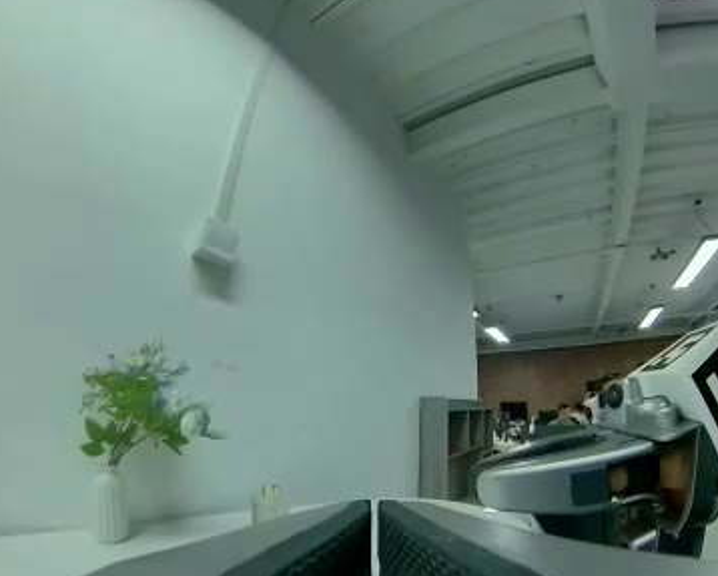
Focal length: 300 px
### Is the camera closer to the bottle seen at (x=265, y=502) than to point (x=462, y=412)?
yes

